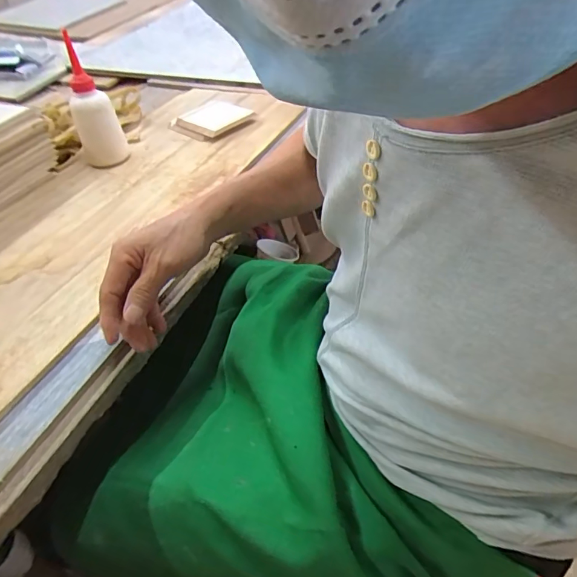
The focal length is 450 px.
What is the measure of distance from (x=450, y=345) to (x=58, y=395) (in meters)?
0.33

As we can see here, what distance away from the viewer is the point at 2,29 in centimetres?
125.7

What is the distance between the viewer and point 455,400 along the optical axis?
225 millimetres

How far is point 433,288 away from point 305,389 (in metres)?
0.20

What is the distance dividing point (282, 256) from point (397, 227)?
3.550 ft

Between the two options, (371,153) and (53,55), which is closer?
(371,153)

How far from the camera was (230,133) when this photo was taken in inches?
28.32

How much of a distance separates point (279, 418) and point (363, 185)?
0.21 meters

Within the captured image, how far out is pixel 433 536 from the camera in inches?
12.37

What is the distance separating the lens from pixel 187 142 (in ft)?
2.32

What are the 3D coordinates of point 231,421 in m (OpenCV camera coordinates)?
(-0.052, 0.123, 0.413)

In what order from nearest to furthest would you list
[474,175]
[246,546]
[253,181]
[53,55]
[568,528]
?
[474,175]
[568,528]
[246,546]
[253,181]
[53,55]

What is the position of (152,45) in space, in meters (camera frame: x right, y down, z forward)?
(-0.336, -0.598, 1.098)

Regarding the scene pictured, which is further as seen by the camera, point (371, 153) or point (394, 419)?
point (394, 419)

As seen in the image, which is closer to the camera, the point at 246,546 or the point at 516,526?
the point at 516,526

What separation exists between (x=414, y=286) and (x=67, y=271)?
41.3 centimetres

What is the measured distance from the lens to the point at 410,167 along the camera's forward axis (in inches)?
7.28

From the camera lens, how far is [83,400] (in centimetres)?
38.9

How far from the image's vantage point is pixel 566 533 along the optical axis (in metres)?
0.25

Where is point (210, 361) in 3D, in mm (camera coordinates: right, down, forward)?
(-92, 87, 526)

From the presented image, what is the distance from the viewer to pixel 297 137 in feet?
1.54

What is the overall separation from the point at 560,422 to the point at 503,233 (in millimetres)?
85

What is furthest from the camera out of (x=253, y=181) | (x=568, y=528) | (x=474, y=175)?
(x=253, y=181)
